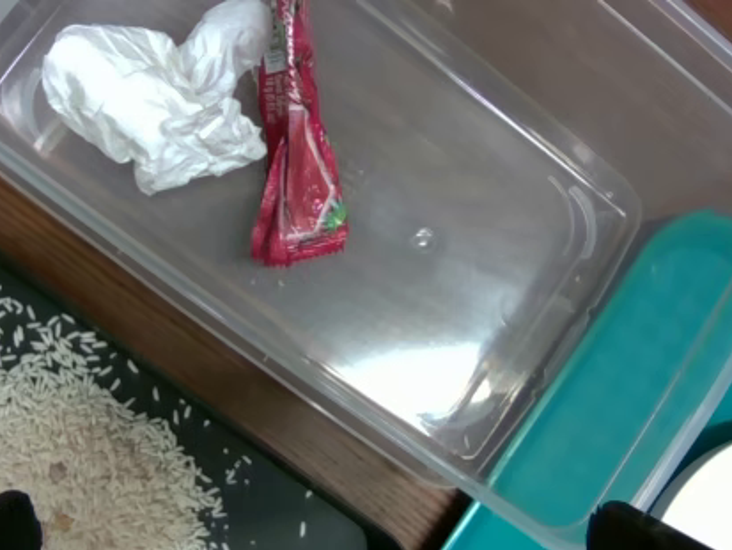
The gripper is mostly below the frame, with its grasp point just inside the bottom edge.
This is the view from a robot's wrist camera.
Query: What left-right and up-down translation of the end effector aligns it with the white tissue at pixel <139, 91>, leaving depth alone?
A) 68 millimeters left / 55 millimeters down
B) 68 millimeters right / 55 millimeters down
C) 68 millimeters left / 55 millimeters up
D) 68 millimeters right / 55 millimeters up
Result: C
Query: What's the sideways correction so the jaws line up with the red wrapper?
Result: 7 millimeters left
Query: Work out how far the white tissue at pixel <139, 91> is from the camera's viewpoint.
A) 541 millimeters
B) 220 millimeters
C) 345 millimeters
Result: B
